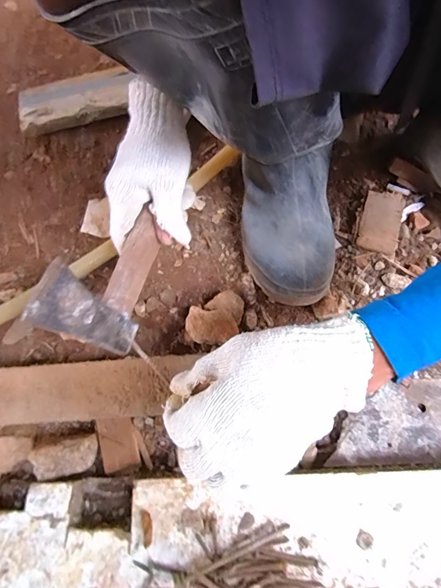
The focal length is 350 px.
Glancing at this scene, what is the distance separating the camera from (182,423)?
0.792 ft

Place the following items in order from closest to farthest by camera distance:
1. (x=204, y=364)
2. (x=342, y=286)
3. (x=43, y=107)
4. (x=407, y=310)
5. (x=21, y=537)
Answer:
(x=407, y=310), (x=204, y=364), (x=21, y=537), (x=342, y=286), (x=43, y=107)

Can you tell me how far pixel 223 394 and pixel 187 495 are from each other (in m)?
0.146

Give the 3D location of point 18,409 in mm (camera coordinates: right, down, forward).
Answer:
(-201, 115, 353)

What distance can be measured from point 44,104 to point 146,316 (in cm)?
36.8

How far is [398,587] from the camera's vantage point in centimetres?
28.4

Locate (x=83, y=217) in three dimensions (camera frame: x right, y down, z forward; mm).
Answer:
(-185, -103, 478)

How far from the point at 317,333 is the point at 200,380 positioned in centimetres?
9.5

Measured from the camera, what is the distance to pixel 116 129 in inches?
20.62

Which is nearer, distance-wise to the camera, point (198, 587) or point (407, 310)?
point (407, 310)

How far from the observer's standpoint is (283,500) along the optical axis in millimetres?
310

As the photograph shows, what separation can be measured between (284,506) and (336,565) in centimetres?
5.8

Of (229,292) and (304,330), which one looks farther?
(229,292)

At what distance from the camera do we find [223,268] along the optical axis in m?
0.442

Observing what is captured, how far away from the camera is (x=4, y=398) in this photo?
0.357 meters

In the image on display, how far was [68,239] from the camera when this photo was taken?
469 mm

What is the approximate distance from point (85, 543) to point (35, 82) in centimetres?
63.8

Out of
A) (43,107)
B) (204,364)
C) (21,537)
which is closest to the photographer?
(204,364)

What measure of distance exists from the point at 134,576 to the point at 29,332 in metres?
0.275

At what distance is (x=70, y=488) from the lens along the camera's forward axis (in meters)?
0.325

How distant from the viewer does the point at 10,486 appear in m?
0.349

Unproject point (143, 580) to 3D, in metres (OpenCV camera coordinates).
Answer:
(-0.064, 0.237, 0.294)
